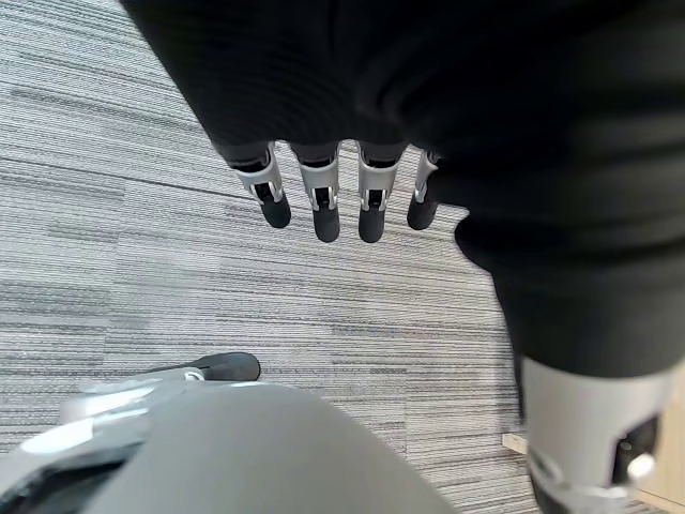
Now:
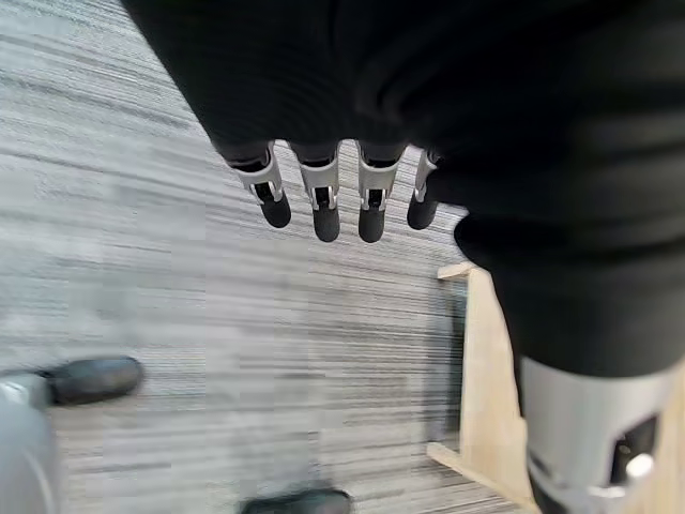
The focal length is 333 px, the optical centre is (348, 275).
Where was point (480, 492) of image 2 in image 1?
hidden
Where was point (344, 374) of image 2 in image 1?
[424, 369]
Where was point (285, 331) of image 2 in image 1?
[373, 330]
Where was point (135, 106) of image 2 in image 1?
hidden
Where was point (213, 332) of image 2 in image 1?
[314, 332]
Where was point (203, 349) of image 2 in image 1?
[307, 348]
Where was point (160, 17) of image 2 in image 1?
on the gripper
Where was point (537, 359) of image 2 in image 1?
on the gripper
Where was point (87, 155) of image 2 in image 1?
[209, 183]
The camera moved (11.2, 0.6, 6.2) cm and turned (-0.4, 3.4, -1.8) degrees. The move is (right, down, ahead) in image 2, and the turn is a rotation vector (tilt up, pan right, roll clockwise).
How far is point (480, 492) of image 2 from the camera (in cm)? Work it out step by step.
In image 1: hidden, so can't triangulate
Estimated depth ~ 73.7 cm
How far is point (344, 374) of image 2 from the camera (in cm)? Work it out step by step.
In image 1: (424, 369)
Lens distortion: small
With the camera's turn undone = (424, 369) rotated by (0.4, -3.4, 1.8) degrees = (400, 367)
Parallax in x = 400 - 344 = 56 px
Pixels from centre = 400 - 348 = 52 px
Depth = (focal length * move right - pixels from centre * move ahead) / parallax = (333 * 11.2 - 52 * 6.2) / 56 = (3729.6 - 322.4) / 56 = 3407.2 / 56 = 60.8 cm
